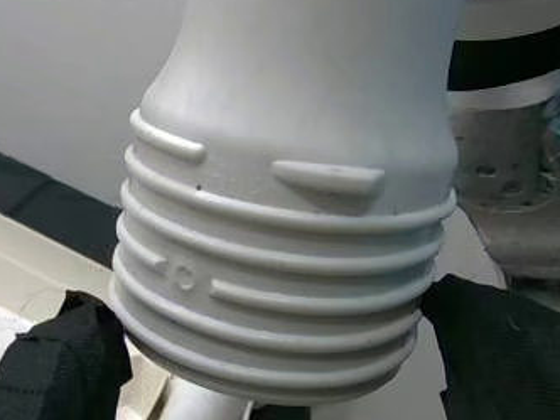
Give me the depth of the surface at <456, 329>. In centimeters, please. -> 9.6
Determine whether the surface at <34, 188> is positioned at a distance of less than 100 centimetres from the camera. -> Yes
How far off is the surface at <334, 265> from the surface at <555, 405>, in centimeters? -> 2.9
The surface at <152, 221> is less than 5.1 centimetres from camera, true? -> No
